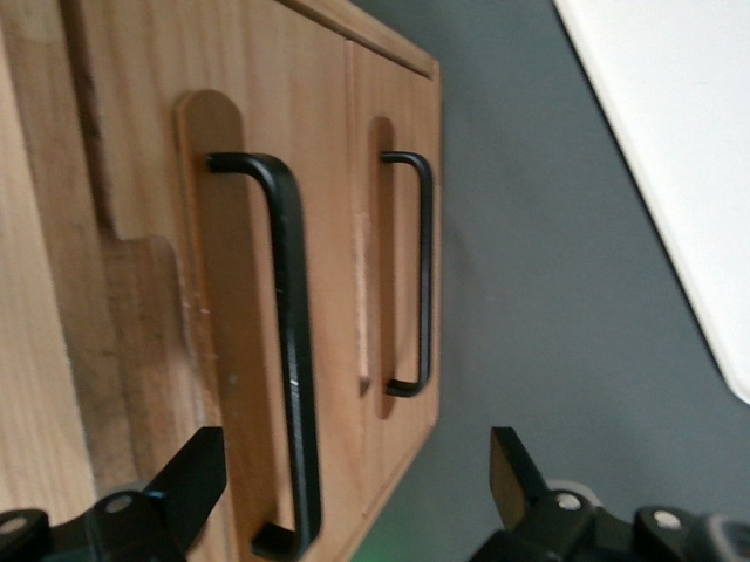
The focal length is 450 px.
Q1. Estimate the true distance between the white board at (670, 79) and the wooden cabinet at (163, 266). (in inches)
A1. 14.1 inches.

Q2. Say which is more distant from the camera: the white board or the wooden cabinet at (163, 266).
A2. The white board.

